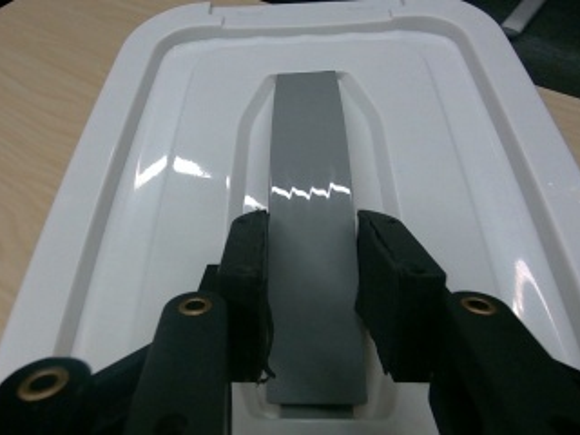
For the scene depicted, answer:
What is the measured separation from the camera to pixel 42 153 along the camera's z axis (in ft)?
1.056

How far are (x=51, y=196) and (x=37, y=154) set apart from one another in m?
0.051

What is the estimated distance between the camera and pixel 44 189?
0.301 meters

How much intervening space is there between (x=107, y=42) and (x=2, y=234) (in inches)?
9.23

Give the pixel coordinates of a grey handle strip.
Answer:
(310, 154)

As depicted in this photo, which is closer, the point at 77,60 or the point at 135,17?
the point at 77,60

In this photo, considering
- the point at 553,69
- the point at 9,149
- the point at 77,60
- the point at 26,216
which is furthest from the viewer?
the point at 553,69

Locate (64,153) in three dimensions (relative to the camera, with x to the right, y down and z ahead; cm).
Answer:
(-18.9, -5.4, 32.1)

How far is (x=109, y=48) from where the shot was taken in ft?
1.314

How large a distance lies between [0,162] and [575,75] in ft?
5.176

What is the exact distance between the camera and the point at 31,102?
35.7 cm

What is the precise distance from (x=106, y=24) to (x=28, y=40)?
0.273ft

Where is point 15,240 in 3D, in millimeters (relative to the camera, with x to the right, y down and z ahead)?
(-199, 16, 277)

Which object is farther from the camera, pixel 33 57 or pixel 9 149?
pixel 33 57

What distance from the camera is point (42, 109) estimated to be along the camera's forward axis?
0.352m

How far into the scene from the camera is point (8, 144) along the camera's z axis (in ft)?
1.079

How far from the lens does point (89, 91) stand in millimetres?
363

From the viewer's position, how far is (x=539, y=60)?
4.413 ft
